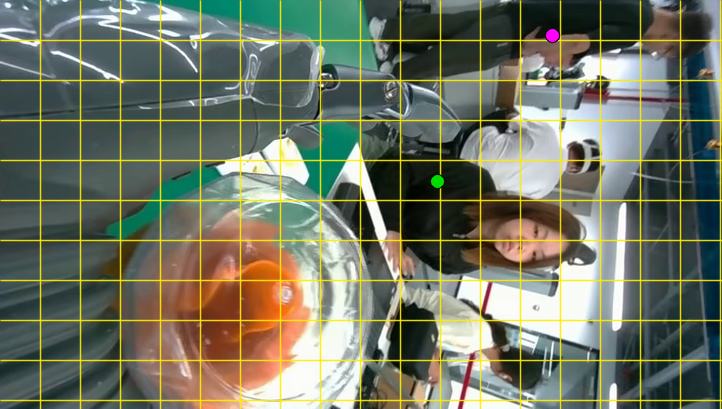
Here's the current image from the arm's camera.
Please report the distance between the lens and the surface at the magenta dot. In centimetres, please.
about 142.8 cm
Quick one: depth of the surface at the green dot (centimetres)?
about 93.9 cm
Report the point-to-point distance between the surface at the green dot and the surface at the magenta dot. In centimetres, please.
about 95.3 cm
